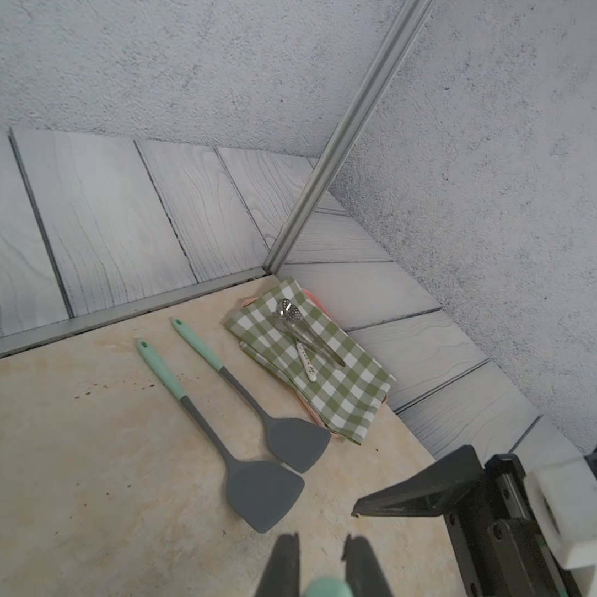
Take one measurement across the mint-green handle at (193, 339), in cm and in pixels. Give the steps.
Physical size ≈ 11.2 cm
Endpoints: (172, 318), (222, 368)
Size in pixels = √((222 − 172)² + (368 − 318)²) = 71 px
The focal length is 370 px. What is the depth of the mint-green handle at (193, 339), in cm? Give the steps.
Distance from the camera = focal length × physical size / size in pixels = 370 × 11.2 / 71 = 58.4 cm
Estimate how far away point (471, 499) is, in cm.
22.8
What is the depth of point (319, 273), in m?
0.827
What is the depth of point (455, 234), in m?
0.660
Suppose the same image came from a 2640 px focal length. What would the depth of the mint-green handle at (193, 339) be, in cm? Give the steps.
Distance from the camera = focal length × physical size / size in pixels = 2640 × 11.2 / 71 = 416.5 cm
